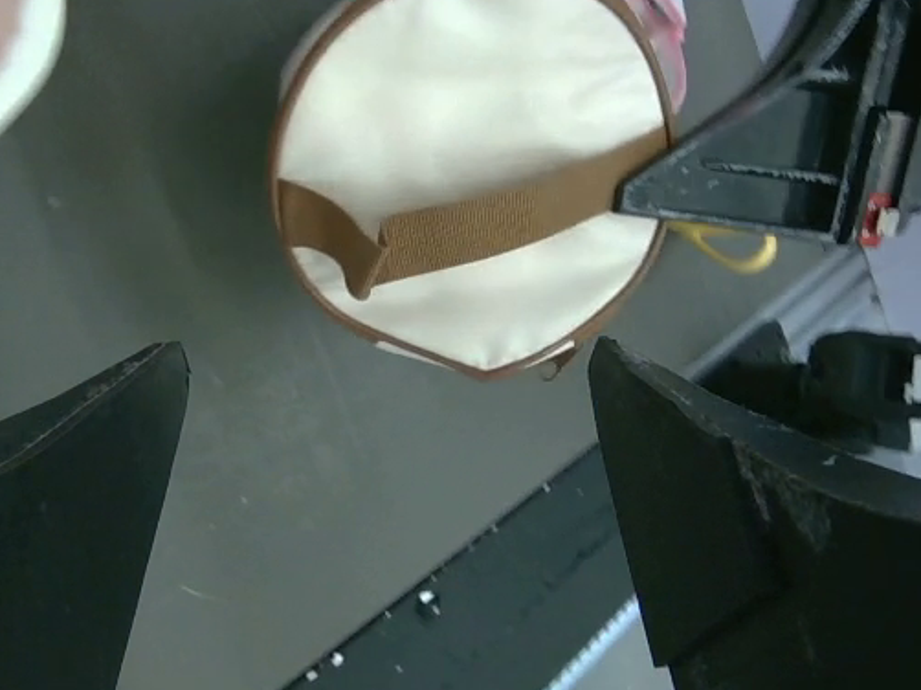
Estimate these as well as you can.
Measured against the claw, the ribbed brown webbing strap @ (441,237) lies right.
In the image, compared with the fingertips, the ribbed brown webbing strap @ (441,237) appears higher.
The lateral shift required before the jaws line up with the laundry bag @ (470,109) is 1.3 inches to the right.
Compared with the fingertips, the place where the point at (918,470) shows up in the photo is lower.
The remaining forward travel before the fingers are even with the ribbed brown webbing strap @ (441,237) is 4.0 inches.
